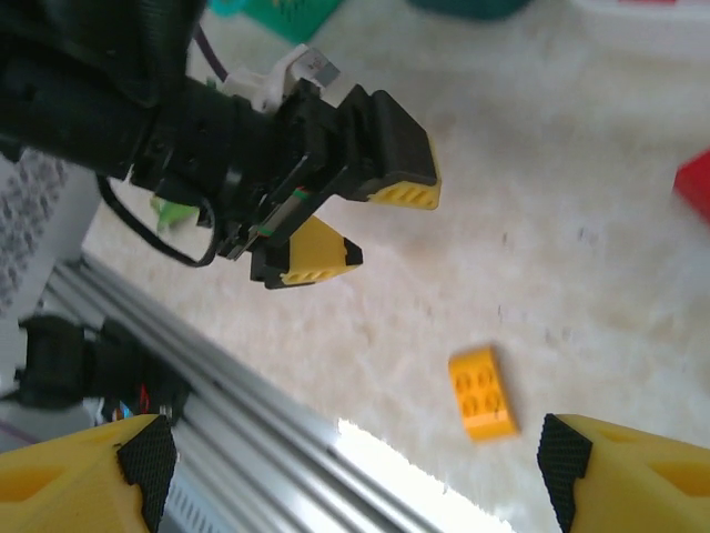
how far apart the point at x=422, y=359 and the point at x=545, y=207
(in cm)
14.8
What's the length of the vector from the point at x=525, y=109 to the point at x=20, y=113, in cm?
32.9
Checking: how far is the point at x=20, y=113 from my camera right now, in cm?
15.8
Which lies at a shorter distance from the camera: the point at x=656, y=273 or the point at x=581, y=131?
point at x=656, y=273
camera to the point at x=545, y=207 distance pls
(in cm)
32.2
